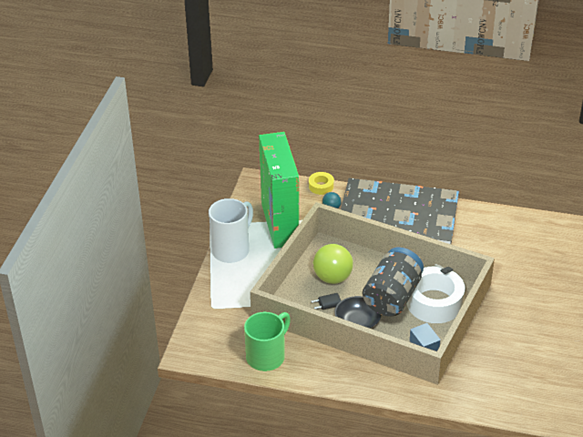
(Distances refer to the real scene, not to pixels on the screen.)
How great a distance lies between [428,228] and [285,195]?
331mm

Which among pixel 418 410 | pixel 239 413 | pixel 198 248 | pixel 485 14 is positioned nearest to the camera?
pixel 418 410

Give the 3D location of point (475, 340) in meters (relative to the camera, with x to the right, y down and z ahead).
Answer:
(0.361, 0.239, 2.370)

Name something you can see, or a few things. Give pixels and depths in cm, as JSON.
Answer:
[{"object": "bowl", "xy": [357, 311], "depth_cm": 242.0}]

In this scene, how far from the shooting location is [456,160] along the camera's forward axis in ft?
13.391

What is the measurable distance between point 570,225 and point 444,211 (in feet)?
0.905

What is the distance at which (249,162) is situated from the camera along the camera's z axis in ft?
13.409

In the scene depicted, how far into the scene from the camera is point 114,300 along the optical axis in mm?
2867

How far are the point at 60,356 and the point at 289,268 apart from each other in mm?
527

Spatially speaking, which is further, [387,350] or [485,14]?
[485,14]

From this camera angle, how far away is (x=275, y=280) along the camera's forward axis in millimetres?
2450

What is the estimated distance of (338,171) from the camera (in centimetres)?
404.5

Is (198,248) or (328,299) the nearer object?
(328,299)

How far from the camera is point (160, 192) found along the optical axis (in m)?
3.974

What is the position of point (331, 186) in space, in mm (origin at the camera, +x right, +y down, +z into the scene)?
(89, -72, 2701)

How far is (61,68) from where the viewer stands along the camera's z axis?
4519 millimetres

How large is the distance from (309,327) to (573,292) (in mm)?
556

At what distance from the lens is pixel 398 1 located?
4.480 meters
